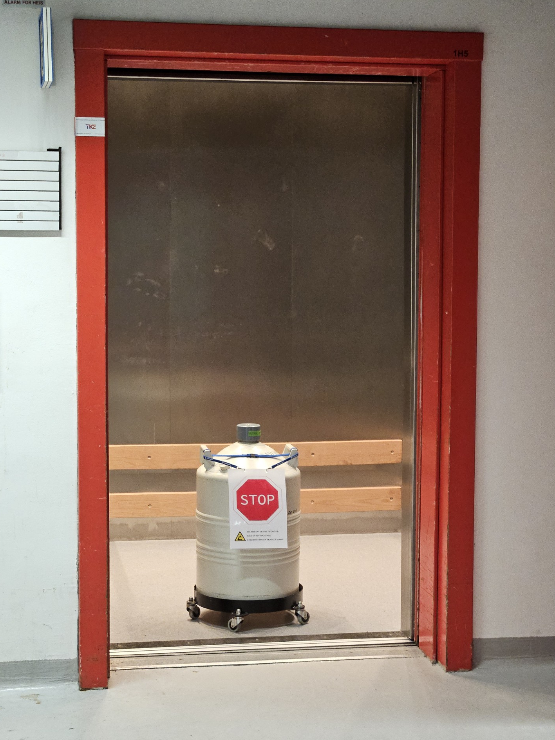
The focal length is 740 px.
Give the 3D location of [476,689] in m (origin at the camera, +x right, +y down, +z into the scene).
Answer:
(0.74, 1.19, 2.75)

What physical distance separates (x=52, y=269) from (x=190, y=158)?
211 cm

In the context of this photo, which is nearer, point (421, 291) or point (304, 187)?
point (421, 291)

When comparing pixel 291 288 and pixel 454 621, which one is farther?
pixel 291 288

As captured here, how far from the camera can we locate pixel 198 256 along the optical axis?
4.58m

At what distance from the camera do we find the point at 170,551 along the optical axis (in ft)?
14.6

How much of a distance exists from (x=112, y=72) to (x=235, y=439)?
229 centimetres

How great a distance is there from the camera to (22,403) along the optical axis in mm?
2703

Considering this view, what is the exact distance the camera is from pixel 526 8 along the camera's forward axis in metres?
2.85

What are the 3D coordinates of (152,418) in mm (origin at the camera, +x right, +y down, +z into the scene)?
(-771, 296, 4566)

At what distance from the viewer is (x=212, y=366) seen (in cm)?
454

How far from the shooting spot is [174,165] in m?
4.54

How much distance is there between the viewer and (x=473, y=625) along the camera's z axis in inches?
116

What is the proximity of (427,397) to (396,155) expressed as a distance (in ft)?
7.52

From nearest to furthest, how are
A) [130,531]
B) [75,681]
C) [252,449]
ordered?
[75,681] → [252,449] → [130,531]

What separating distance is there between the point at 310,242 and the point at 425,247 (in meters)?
1.77

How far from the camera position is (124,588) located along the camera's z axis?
12.7ft

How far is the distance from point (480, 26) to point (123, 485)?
318 cm

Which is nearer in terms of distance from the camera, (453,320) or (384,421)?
(453,320)

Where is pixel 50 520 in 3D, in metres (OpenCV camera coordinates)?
(-0.83, 0.55, 2.72)

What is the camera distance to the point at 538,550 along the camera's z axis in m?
2.96

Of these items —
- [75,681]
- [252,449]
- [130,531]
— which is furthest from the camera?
[130,531]

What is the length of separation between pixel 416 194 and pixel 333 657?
6.36 ft
